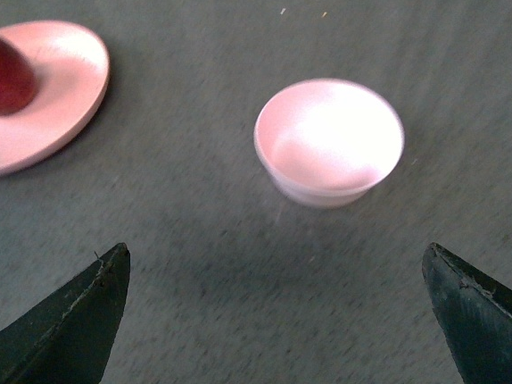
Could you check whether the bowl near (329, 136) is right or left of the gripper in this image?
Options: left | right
right
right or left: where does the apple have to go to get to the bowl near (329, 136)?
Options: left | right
right
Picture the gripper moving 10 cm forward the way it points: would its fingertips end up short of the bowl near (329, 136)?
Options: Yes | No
Yes
